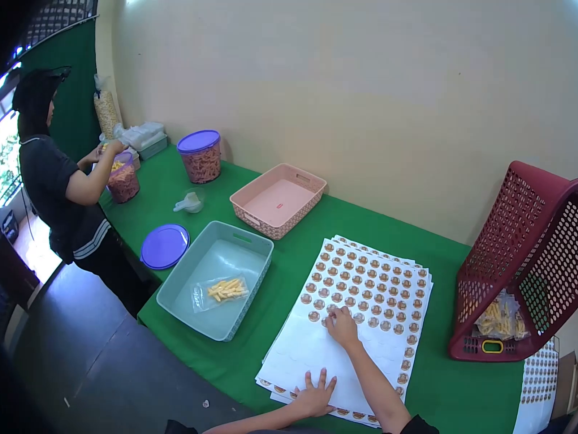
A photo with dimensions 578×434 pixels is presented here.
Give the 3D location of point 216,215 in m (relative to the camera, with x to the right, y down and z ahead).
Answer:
(-0.286, -0.006, 0.844)

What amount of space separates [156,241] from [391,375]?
2.763ft

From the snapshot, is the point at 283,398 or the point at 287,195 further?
the point at 287,195

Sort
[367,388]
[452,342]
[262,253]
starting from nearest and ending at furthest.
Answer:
[367,388], [452,342], [262,253]

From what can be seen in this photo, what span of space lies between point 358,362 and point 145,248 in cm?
75.0

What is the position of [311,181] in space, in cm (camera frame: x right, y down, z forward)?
(8.8, -14.2, 88.9)

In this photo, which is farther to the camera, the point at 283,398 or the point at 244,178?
the point at 244,178

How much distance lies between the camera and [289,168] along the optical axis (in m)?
0.914

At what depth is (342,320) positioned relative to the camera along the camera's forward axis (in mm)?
478

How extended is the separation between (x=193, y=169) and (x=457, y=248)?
3.786ft

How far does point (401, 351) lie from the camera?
0.444m

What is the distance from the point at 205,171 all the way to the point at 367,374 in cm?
95.3

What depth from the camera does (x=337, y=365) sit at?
44.2 centimetres

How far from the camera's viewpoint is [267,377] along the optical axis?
421 mm

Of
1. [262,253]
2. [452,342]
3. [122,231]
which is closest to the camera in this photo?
[452,342]

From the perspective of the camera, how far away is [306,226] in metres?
0.765

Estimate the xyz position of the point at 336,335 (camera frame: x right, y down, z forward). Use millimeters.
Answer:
(106, 282, 464)

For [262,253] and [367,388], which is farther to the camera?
[262,253]

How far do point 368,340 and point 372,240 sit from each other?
0.349 meters

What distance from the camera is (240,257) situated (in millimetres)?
642

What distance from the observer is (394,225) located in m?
0.755

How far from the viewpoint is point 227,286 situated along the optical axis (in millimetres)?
580

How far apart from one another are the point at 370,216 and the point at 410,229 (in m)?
0.162
